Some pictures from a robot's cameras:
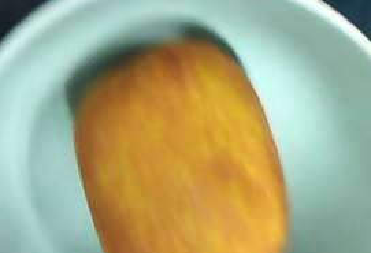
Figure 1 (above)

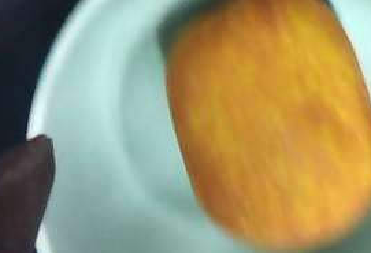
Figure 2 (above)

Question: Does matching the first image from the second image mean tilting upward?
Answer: yes

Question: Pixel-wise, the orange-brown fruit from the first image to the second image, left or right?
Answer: right

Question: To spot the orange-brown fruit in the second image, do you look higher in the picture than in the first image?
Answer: yes

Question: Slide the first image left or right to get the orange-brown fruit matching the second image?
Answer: right

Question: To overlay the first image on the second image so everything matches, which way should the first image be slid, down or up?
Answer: up

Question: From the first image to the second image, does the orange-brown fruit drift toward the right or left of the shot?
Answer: right

